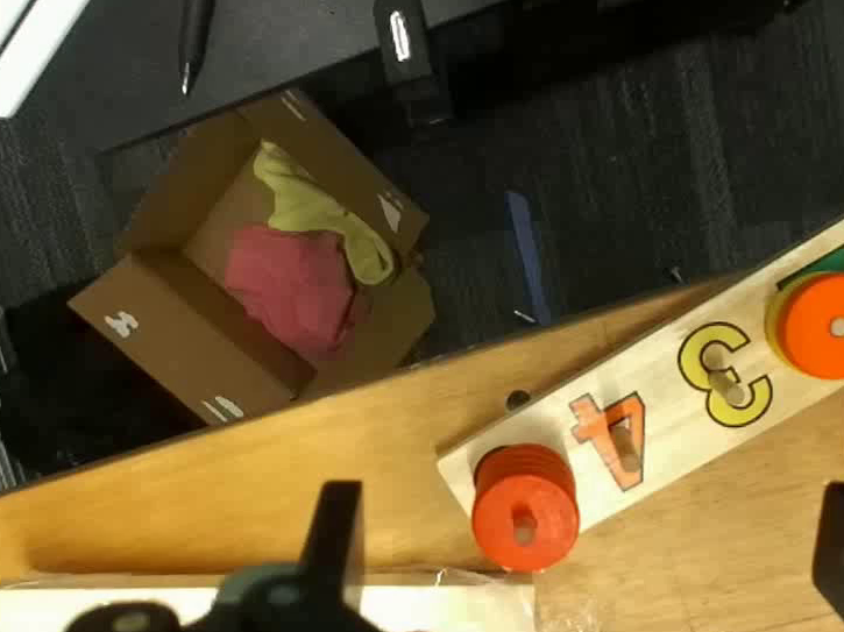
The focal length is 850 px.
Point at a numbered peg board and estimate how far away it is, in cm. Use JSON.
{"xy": [690, 416], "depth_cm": 33.2}
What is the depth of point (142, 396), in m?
1.235
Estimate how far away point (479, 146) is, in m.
1.139
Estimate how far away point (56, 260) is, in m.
1.268
